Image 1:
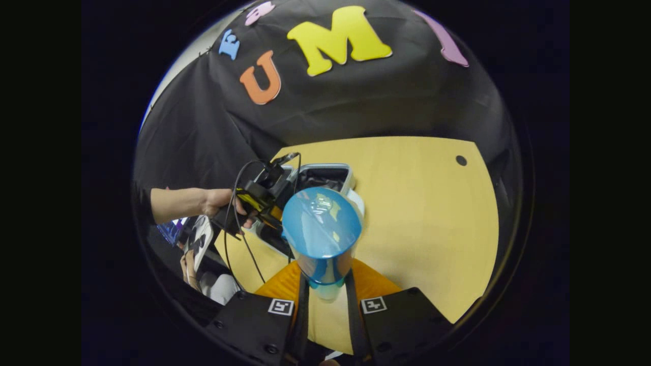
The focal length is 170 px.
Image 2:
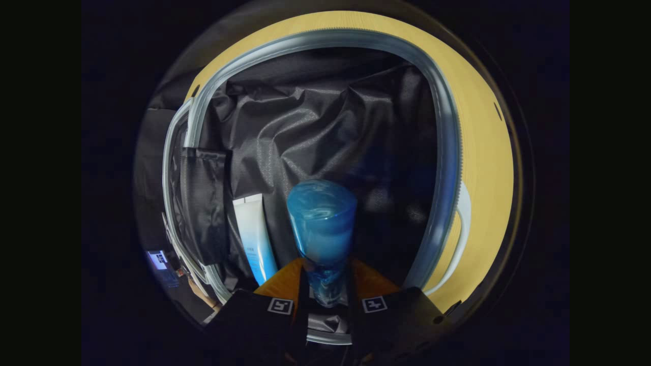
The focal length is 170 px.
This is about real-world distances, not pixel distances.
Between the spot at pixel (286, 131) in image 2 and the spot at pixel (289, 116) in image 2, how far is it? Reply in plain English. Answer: 2.8 cm or so.
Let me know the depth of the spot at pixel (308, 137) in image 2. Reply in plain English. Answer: I'd say 19.1 cm.
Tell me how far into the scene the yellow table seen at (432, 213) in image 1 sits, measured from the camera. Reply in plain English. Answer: I'd estimate 32.7 cm.
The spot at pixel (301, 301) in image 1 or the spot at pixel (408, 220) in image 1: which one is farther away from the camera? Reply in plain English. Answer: The spot at pixel (408, 220) in image 1, I'd say.
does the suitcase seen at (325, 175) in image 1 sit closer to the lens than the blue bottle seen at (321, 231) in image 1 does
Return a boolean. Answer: false
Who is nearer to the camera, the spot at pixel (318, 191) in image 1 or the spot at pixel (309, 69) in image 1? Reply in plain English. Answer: Closer: the spot at pixel (318, 191) in image 1
